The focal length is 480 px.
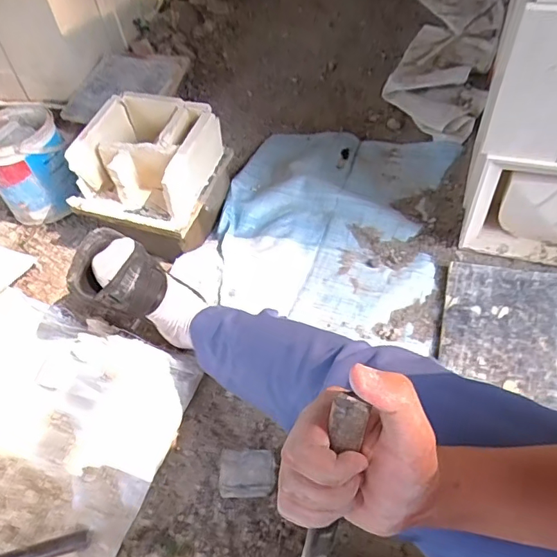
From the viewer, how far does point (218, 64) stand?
52.78 inches

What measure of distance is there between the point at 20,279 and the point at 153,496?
0.535 m

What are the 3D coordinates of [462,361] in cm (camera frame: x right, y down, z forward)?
(28.9, 13.1, 75.3)

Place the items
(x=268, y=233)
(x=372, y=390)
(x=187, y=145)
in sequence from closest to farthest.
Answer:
1. (x=372, y=390)
2. (x=187, y=145)
3. (x=268, y=233)

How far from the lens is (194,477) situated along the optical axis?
0.690 m

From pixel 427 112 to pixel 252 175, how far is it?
44.3cm

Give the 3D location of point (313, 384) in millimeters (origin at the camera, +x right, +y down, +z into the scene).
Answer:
(37, 112, 499)

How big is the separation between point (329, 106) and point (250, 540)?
0.934 metres

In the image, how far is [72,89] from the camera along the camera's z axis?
1.296 meters

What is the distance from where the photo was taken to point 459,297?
81.1cm

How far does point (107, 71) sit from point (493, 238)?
3.415 feet

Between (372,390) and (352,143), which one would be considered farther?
(352,143)

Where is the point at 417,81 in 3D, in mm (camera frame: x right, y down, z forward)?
(339, -478, 1206)

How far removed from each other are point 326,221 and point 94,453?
0.598m

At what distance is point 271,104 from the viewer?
120.0 cm

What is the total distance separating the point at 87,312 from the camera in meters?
0.881

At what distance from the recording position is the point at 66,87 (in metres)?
1.301

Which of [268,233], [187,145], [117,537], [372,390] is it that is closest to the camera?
[372,390]

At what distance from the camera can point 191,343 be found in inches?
29.73

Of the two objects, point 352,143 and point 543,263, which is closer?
point 543,263

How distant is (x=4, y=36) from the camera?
1.216 m

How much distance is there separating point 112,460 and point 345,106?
3.098ft

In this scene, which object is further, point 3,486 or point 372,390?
point 3,486
